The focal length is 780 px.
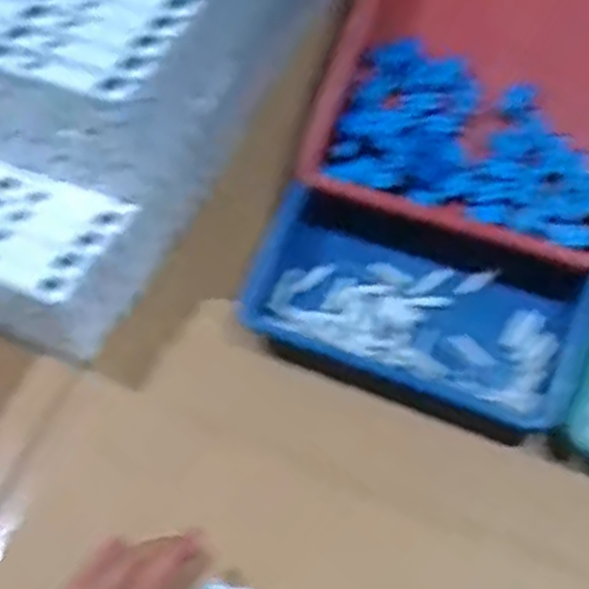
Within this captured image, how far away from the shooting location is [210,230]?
678mm

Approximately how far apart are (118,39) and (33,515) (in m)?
0.35

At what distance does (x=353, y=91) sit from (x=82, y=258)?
24.2 cm

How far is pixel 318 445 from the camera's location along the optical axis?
62.8cm

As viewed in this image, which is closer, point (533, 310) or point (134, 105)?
point (134, 105)

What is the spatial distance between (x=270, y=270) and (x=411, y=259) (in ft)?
0.36

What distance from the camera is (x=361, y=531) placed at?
24.05 inches

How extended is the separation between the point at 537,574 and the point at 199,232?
38.7 centimetres

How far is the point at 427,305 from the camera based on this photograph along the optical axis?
60.3 cm

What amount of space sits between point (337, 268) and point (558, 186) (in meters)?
0.17

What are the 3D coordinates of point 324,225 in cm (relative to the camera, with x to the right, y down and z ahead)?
(2.3, -5.1, 61.0)

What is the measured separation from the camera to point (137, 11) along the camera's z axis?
56.3 cm

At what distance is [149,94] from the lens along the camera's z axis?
1.764 ft

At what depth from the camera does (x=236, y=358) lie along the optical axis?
620 mm

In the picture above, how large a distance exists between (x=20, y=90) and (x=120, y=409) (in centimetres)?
23.8

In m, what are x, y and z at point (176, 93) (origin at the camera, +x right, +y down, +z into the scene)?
(-0.083, -0.140, 0.569)

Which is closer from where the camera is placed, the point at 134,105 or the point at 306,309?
the point at 134,105

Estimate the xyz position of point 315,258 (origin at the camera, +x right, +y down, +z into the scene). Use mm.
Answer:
(16, -26, 614)

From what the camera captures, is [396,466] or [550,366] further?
[396,466]

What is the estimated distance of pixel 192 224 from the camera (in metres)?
0.67

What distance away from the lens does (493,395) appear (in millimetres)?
563
